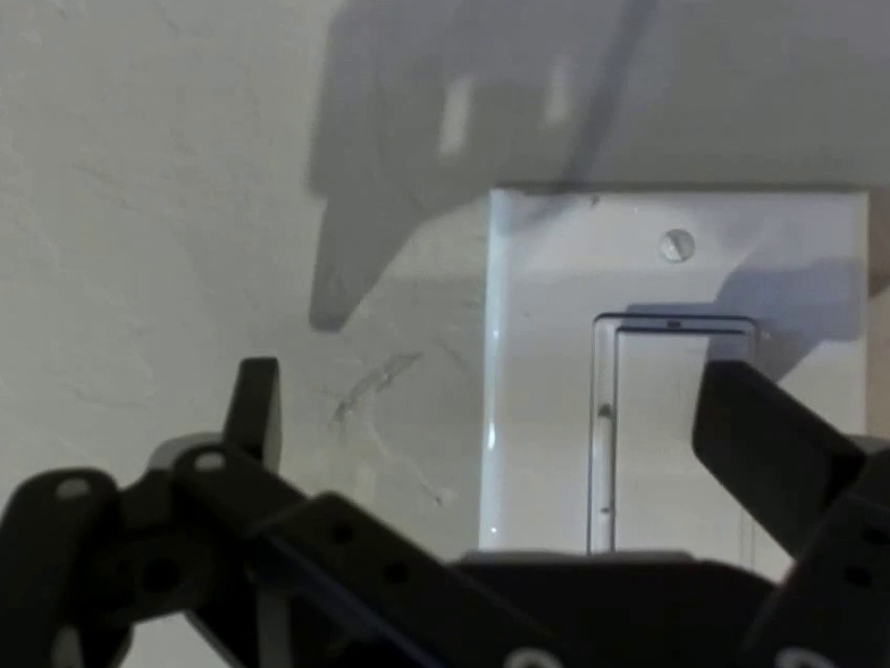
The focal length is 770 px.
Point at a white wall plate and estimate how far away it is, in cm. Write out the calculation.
Position in the image: (650, 257)
Endpoints: (485, 369), (864, 373)
Apparent size = √((864 - 485)² + (373 - 369)²) = 379 px
Actual size ≈ 7.7 cm
Distance = focal length × actual size / apparent size = 770 × 7.7 / 379 = 15.6 cm
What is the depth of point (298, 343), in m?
0.181
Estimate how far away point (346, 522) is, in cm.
9.4
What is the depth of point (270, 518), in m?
0.096
